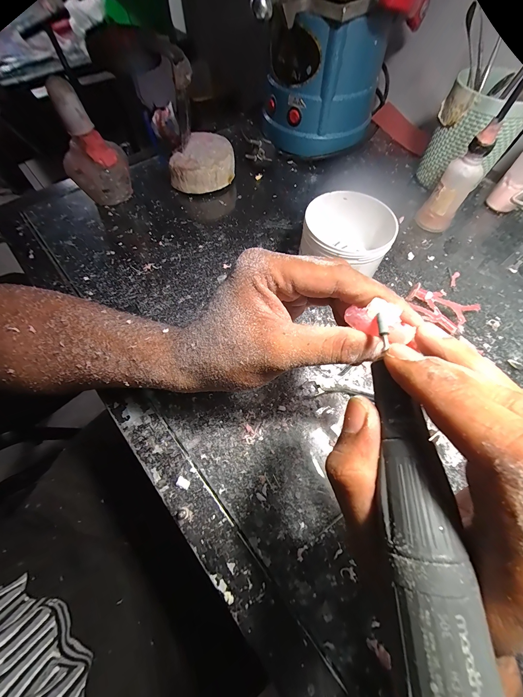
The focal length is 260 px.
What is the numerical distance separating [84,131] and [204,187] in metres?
0.14

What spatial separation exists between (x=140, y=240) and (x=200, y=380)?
0.26 meters

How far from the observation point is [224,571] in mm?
187

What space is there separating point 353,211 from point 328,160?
18.4 centimetres

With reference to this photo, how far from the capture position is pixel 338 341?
5.26 inches

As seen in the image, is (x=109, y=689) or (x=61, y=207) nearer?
(x=109, y=689)

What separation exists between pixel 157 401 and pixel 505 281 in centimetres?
41.0

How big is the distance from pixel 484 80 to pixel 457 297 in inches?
11.04

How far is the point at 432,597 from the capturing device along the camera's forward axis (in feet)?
0.26

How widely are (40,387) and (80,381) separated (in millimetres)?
38

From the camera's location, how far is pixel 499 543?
0.254 feet

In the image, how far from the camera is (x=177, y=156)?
358mm

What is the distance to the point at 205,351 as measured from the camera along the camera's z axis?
15.7 centimetres

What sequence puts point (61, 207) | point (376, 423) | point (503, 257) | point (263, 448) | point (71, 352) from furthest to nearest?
point (61, 207) → point (503, 257) → point (263, 448) → point (71, 352) → point (376, 423)

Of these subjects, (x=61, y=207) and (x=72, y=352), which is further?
(x=61, y=207)

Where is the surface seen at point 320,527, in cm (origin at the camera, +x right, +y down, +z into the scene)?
(4.4, 13.4, 19.8)

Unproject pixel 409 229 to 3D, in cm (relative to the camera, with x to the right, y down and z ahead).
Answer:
(19.6, -15.7, 34.8)

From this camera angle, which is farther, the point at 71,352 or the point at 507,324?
the point at 507,324

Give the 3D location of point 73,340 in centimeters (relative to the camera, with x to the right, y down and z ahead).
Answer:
(-13.8, -0.6, 19.4)

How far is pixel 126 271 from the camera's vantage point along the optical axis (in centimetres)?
31.1

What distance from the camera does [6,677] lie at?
0.543 ft

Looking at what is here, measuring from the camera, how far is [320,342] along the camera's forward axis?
136mm

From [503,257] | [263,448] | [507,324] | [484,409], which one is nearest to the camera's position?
[484,409]
